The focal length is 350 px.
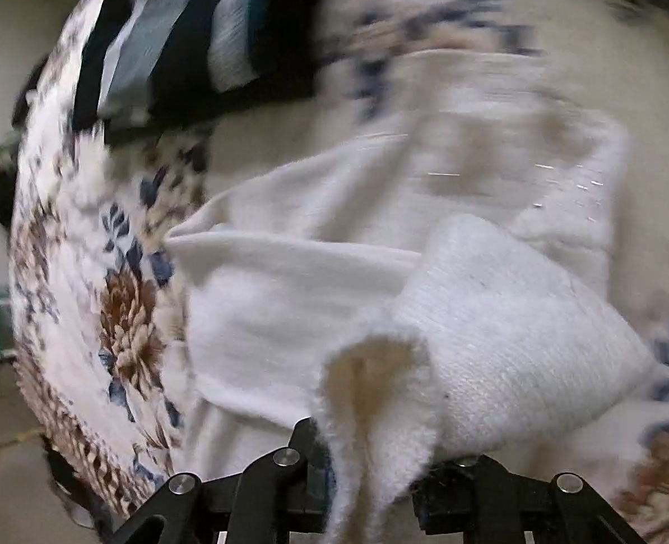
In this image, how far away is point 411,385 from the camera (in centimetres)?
7.5

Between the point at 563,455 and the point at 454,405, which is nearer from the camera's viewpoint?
the point at 454,405

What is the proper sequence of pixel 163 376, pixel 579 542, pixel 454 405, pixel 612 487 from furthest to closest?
pixel 163 376, pixel 612 487, pixel 454 405, pixel 579 542

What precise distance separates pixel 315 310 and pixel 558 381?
163 millimetres

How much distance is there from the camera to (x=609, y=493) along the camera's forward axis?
137 millimetres

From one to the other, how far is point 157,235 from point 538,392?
0.349m

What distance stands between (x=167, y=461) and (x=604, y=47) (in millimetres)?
559

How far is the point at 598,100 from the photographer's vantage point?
0.145m

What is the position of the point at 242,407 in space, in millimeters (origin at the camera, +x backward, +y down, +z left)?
(-245, 102, 73)

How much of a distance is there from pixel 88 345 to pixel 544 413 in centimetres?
53.8

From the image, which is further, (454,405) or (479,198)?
(479,198)

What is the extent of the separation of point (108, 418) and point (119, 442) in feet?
0.121

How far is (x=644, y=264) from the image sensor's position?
13.8cm

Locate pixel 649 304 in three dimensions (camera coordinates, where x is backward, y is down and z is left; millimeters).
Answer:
(-137, 15, -180)

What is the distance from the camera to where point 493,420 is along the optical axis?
0.072m

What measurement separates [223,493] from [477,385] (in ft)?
0.214

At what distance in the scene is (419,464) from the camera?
0.218ft

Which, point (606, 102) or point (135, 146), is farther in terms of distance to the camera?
point (135, 146)

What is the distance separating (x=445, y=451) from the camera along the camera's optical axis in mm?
70

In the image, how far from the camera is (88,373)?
1.321ft

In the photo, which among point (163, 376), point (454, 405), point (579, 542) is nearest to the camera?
point (579, 542)

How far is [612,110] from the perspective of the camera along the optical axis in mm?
142

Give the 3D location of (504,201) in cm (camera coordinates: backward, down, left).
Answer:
(-17.4, -4.1, -9.4)
